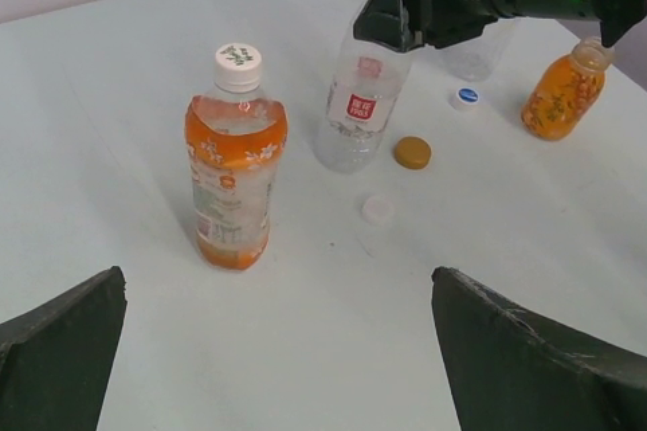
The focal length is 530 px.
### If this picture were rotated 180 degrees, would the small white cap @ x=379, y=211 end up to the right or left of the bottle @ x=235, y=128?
left

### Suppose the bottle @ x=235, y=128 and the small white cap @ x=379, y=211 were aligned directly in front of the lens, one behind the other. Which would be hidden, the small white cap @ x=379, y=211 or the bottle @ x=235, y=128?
the small white cap

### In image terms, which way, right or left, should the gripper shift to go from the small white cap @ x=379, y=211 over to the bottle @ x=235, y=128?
left

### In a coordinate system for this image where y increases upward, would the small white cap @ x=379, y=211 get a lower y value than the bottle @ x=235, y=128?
yes

